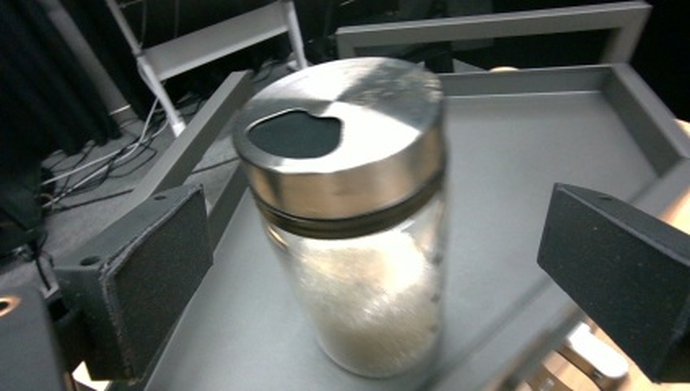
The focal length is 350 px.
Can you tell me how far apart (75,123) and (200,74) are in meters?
0.840

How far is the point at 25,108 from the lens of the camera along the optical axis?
1.992 m

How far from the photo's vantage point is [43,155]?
210.3cm

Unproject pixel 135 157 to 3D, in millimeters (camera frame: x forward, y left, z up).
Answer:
(2041, 1216, 225)

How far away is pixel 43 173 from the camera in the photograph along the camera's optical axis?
77.90 inches

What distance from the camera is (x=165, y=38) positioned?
2222mm

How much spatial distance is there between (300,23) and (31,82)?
1.629m

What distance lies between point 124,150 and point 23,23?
2.610 ft

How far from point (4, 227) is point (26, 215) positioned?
0.109 meters

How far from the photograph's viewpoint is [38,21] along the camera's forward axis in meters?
1.938

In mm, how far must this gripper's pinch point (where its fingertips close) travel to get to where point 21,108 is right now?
2665

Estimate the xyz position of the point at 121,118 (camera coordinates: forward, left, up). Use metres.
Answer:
(2.395, 1.530, 0.531)

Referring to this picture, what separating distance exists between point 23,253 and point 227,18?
5.690 ft

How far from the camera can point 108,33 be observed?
2127mm

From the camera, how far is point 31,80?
1.976 meters

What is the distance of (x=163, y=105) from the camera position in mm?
2279

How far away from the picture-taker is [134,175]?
1.909 meters

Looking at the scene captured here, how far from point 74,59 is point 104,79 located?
19.1 centimetres

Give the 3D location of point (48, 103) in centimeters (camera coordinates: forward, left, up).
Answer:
(205.1, 174.1, 54.1)
